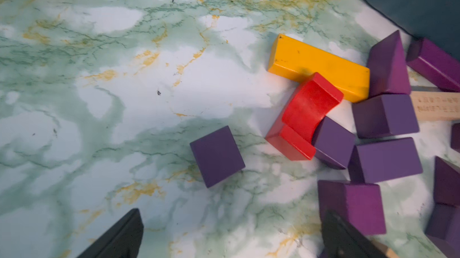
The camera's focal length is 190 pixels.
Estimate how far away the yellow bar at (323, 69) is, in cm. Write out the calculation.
Actual size ≈ 9.3 cm
Opposite edges: (271, 51), (368, 86)
Apparent size = √((368 − 271)² + (86 − 51)²) = 103 px
Depth = focal length × actual size / apparent size = 190 × 9.3 / 103 = 17.2 cm
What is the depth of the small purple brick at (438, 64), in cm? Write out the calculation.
Actual size ≈ 3.2 cm
Opposite edges: (428, 79), (447, 53)
Apparent size = √((447 − 428)² + (79 − 53)²) = 32 px
Depth = focal length × actual size / apparent size = 190 × 3.2 / 32 = 19.0 cm
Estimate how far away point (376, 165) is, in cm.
15.4
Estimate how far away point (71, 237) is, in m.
0.12
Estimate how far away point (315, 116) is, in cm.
15.5
